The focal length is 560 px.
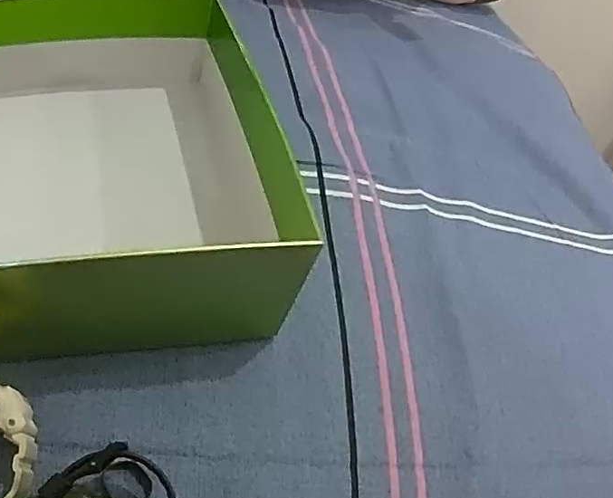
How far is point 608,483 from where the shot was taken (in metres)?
0.278

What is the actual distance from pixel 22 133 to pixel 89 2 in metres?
0.091

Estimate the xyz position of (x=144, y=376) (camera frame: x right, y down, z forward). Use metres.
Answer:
(-0.071, 0.056, 0.234)

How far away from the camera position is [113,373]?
0.756 feet

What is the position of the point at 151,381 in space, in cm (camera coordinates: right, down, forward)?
(-6.8, 5.8, 23.3)

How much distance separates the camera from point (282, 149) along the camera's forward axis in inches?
9.71

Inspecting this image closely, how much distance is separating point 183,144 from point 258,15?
7.83 inches

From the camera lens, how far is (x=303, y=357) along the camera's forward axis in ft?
0.872

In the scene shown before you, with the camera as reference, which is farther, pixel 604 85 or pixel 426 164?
pixel 604 85

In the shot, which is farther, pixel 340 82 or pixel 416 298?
pixel 340 82

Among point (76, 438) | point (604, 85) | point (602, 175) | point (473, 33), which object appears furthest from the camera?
point (604, 85)

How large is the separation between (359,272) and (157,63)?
0.188 m

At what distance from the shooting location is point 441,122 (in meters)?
0.435

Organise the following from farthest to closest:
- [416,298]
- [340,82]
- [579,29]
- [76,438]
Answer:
[579,29] > [340,82] > [416,298] > [76,438]

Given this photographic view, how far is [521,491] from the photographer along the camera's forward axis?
10.14 inches

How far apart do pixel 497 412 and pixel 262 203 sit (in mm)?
165

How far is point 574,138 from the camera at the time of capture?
508 mm

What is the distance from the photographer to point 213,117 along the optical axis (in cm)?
33.4

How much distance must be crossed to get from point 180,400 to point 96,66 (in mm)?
226

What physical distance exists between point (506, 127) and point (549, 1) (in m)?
0.522

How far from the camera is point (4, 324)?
0.631 feet

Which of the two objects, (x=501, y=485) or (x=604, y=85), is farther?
(x=604, y=85)

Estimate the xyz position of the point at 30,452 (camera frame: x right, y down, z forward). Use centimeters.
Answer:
(-10.1, 7.4, 17.8)
